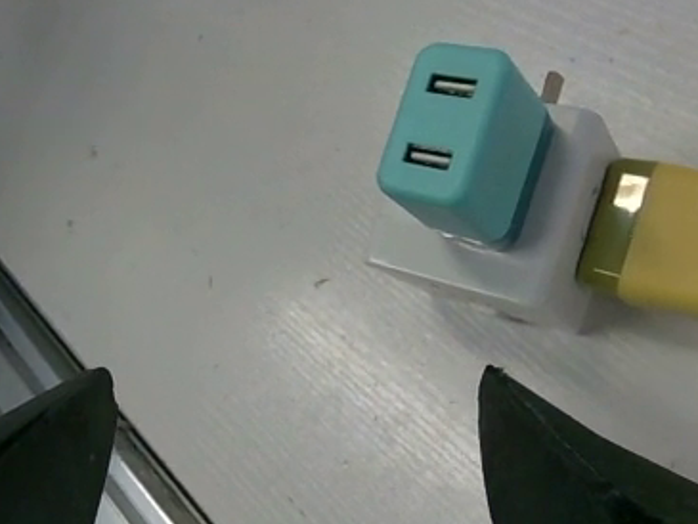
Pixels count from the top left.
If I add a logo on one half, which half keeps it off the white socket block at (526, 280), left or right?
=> left
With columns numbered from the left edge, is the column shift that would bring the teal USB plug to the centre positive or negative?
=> negative
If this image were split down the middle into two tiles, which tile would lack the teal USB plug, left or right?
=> left
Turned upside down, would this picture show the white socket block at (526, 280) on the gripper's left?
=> yes
